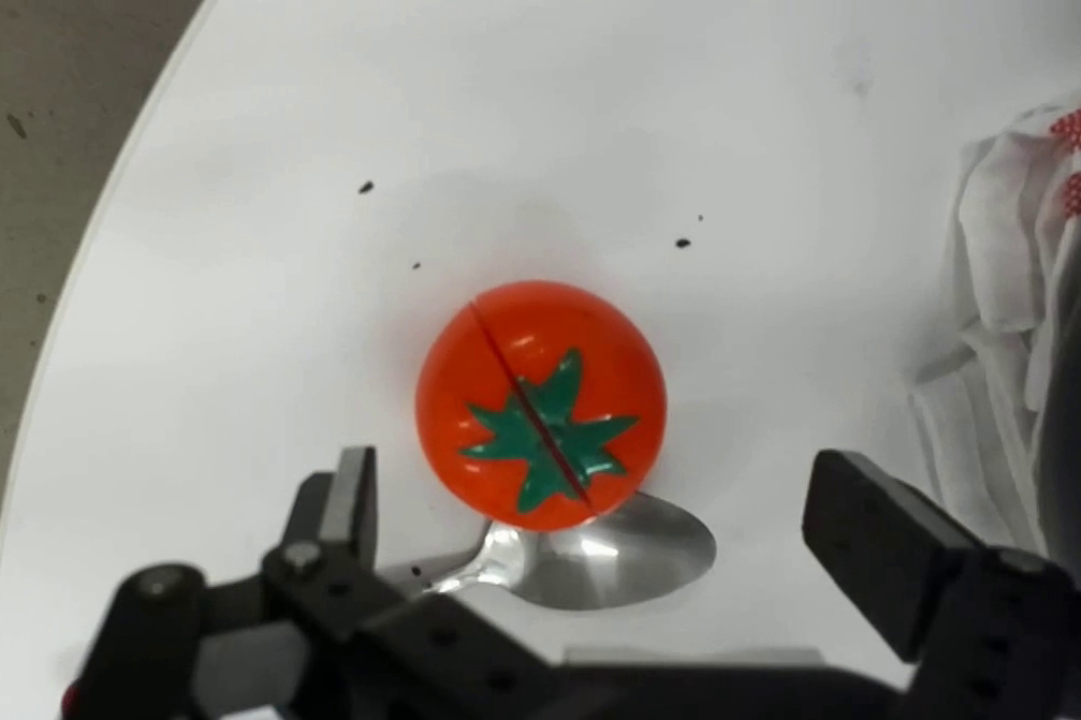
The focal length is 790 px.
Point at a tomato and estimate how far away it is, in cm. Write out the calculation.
Position in the image: (542, 382)
Opposite edges: (440, 336), (643, 476)
Size in the image = sqrt((643 - 440)^2 + (476 - 336)^2) = 247 px
True size: about 5.4 cm
Depth = focal length * true size / size in the image = 790 * 5.4 / 247 = 17.3 cm
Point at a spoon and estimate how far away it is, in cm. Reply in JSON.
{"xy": [604, 564], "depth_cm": 21.1}
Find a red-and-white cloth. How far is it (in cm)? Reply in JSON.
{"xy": [1043, 180], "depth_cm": 18.1}
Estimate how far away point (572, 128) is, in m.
0.193
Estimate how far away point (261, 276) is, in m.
0.203
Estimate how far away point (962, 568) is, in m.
0.117
